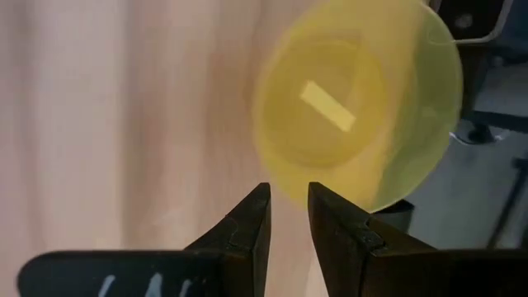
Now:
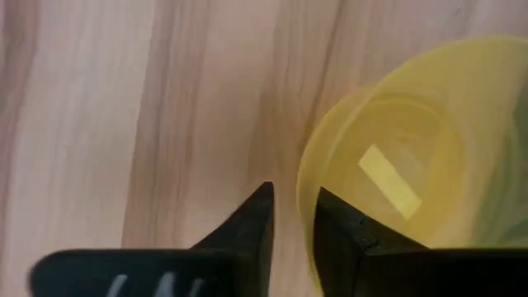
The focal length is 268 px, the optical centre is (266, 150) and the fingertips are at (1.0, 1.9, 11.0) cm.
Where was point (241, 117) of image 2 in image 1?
[197, 74]
